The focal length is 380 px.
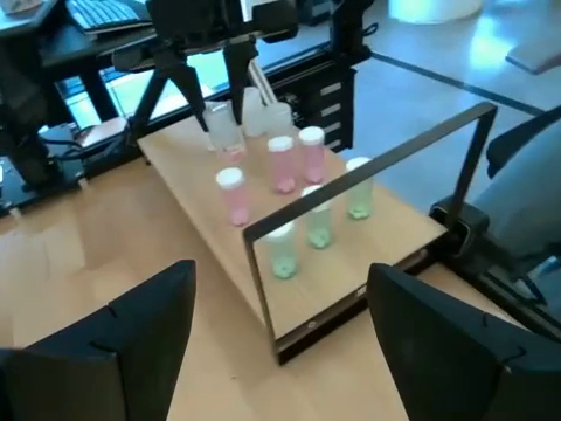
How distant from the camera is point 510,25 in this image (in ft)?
9.709

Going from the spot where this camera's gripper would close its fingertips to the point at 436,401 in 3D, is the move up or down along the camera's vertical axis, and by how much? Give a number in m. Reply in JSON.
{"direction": "down", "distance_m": 0.017}

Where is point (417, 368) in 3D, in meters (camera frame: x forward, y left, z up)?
(0.082, -0.029, -0.034)

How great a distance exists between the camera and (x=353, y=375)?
0.327 m

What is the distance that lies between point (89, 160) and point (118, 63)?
0.944ft

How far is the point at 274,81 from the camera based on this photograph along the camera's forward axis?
0.734 metres

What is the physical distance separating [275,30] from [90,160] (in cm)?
40.1

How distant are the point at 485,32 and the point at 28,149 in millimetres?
3299

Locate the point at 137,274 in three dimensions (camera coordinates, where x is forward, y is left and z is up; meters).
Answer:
(0.436, 0.171, -0.076)

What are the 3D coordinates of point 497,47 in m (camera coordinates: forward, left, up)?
(2.721, -1.480, 1.120)

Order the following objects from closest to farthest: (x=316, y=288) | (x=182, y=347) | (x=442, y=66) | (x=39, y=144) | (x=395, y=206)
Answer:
1. (x=182, y=347)
2. (x=316, y=288)
3. (x=395, y=206)
4. (x=39, y=144)
5. (x=442, y=66)

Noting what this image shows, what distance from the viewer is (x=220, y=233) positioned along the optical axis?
40.6 centimetres

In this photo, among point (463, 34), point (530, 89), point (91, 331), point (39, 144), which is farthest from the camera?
point (463, 34)

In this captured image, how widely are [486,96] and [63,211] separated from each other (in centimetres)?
237.9

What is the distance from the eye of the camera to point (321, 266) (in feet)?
1.179

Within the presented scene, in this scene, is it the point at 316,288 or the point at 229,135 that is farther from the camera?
the point at 229,135

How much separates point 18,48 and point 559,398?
1104 mm

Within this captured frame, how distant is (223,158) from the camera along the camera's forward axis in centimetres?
50.8

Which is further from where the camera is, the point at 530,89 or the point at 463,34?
the point at 463,34

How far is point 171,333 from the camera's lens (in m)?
0.080

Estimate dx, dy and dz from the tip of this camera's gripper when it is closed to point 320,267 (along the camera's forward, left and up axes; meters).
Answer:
(0.248, -0.036, -0.033)

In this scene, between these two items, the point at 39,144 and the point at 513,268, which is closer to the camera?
the point at 513,268

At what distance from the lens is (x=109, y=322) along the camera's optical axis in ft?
0.216

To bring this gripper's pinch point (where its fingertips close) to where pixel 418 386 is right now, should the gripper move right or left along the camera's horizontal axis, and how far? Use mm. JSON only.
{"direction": "right", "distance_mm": 28}

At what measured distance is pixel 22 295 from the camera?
43.0cm

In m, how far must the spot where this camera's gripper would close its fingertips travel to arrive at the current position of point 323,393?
0.250
